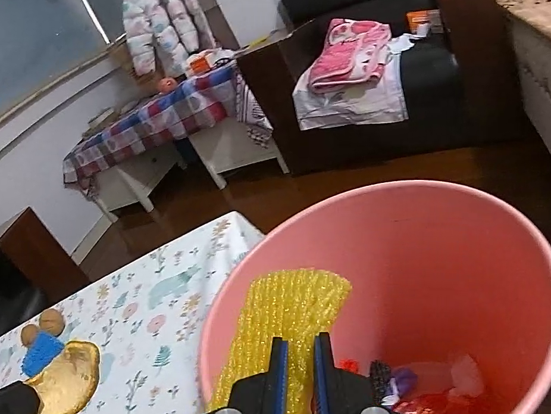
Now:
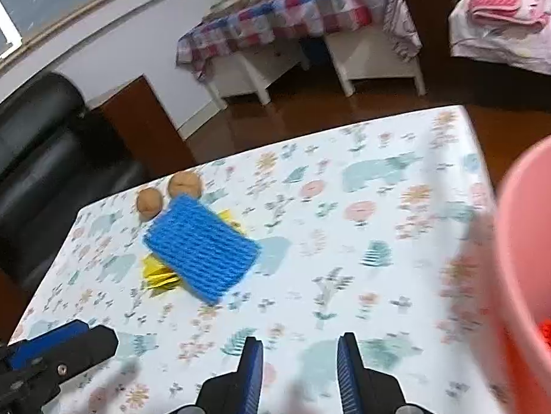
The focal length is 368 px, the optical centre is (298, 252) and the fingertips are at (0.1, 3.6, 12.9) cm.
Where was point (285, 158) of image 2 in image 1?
[114, 287]
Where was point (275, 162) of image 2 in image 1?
[108, 291]
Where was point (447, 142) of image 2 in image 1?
[216, 251]
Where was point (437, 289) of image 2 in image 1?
[194, 377]
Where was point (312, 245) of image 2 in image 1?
[126, 356]
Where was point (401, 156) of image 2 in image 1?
[188, 270]
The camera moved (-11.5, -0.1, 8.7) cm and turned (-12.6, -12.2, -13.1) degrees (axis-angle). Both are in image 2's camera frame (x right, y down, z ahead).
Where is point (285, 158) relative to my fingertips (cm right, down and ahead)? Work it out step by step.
In image 1: (114, 287)
Lens distortion: too large to triangulate
Depth by eye ≈ 35.6 cm
Right of the camera ≈ -1.3 cm
Down from the camera ≈ -9.3 cm
From the fingertips = (right, down, depth) − fingertips = (-1.3, -9.3, 35.6) − (0.1, 3.6, 12.9) = (-1.4, -12.9, 22.7) cm
If I closed now, would that point be between the fingertips? no
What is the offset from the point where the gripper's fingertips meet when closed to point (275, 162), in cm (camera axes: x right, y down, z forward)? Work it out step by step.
In image 1: (108, 291)
Lens distortion: too large to triangulate
Depth by eye ≈ 35.9 cm
Right of the camera ≈ -2.3 cm
Down from the camera ≈ -9.0 cm
From the fingertips = (right, down, depth) − fingertips = (-2.3, -9.0, 35.9) − (0.1, 3.6, 12.9) = (-2.4, -12.6, 23.0) cm
If I closed now, would that point be between the fingertips? no
